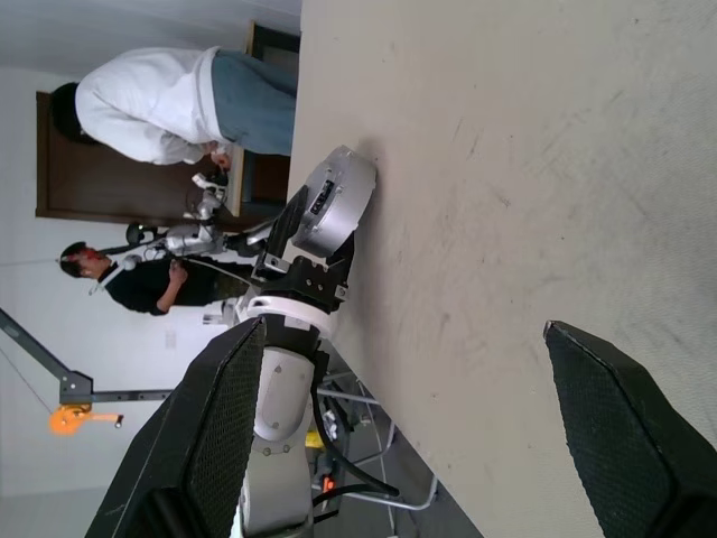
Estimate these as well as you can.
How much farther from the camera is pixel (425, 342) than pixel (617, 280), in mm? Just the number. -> 126
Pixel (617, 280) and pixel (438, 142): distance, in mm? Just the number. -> 156
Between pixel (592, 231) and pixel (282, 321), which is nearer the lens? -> pixel (592, 231)
